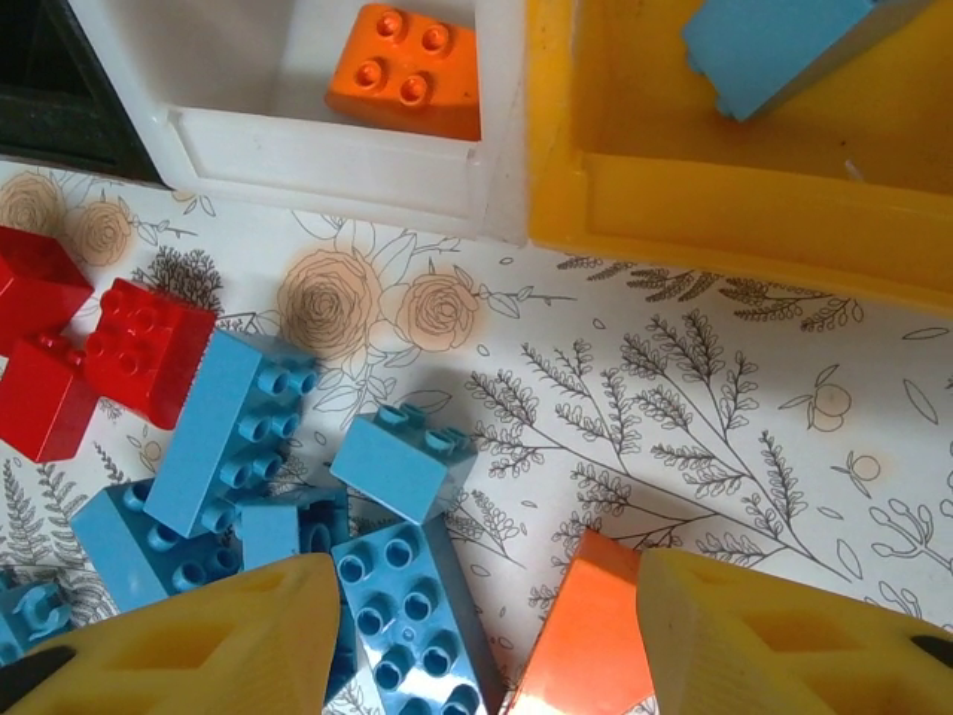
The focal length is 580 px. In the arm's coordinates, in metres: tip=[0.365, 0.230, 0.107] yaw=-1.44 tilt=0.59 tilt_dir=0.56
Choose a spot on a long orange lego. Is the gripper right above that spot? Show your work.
Long orange lego: pixel (587, 666)
Spot straight below the gripper: (563, 496)
Error right in the image ≈ 0.009 m
Error up in the image ≈ -0.038 m
Image right, in the arm's axes = (cos(yaw), sin(yaw)) = (cos(-1.44), sin(-1.44)) = (0.130, -0.991)
Image up, in the arm's axes = (-sin(yaw), cos(yaw)) = (0.991, 0.130)
Move = error right · image right + error up · image up = 0.009 · (0.130, -0.991) + (-0.038) · (0.991, 0.130) = (-0.036, -0.014) m
New position = tip + move = (0.365, 0.230) + (-0.036, -0.014) = (0.329, 0.216) m
Length of the move = √((-0.036)² + (-0.014)²) = 0.039 m
Lined up (within 0.02 m)? 0.039 ≥ 0.02, so no
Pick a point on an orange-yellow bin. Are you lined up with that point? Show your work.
Orange-yellow bin: pixel (825, 194)
Spot straight below the gripper: (563, 496)
Error right in the image ≈ 0.066 m
Error up in the image ≈ 0.073 m
Image right, in the arm's axes = (cos(yaw), sin(yaw)) = (cos(-1.44), sin(-1.44)) = (0.130, -0.991)
Image up, in the arm's axes = (-sin(yaw), cos(yaw)) = (0.991, 0.130)
Move = error right · image right + error up · image up = 0.066 · (0.130, -0.991) + 0.073 · (0.991, 0.130) = (0.081, -0.056) m
New position = tip + move = (0.365, 0.230) + (0.081, -0.056) = (0.446, 0.174) m
Length of the move = √(0.081² + (-0.056)²) = 0.098 m
Lined up (within 0.02 m)? 0.098 ≥ 0.02, so no
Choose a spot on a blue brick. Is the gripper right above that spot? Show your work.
Blue brick: pixel (243, 405)
Spot straight below the gripper: (563, 496)
Error right in the image ≈ -0.092 m
Error up in the image ≈ 0.030 m
Image right, in the arm's axes = (cos(yaw), sin(yaw)) = (cos(-1.44), sin(-1.44)) = (0.130, -0.991)
Image up, in the arm's axes = (-sin(yaw), cos(yaw)) = (0.991, 0.130)
Move = error right · image right + error up · image up = -0.092 · (0.130, -0.991) + 0.030 · (0.991, 0.130) = (0.018, 0.095) m
New position = tip + move = (0.365, 0.230) + (0.018, 0.095) = (0.383, 0.325) m
Length of the move = √(0.018² + 0.095²) = 0.097 m
Lined up (within 0.02 m)? 0.097 ≥ 0.02, so no
